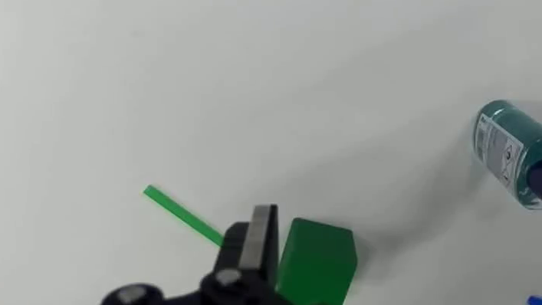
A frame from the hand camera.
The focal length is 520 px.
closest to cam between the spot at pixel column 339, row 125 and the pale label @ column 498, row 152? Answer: The closer one is the pale label @ column 498, row 152.
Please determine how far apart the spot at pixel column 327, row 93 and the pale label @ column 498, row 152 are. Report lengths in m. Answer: It's about 0.13 meters.
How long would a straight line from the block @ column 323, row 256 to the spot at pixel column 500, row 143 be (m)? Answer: I'd say 0.15 meters.
